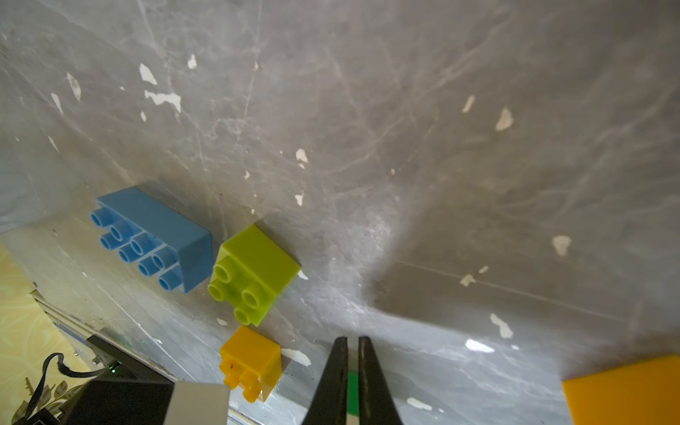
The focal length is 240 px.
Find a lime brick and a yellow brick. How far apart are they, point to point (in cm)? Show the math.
Lime brick: pixel (254, 272), depth: about 10.4 cm
Yellow brick: pixel (251, 363), depth: about 14.6 cm
Gap in the image plane: about 6.4 cm
Depth gap = 14.6 - 10.4 = 4.2 cm
Straight-line distance = sqrt(gap in the image plane^2 + depth gap^2) = sqrt(6.4^2 + 4.2^2) = 7.7 cm
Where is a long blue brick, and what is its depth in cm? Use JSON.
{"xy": [158, 235], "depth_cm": 12.6}
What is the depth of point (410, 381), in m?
0.124
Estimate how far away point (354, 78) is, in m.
0.075
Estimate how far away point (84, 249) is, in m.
0.238
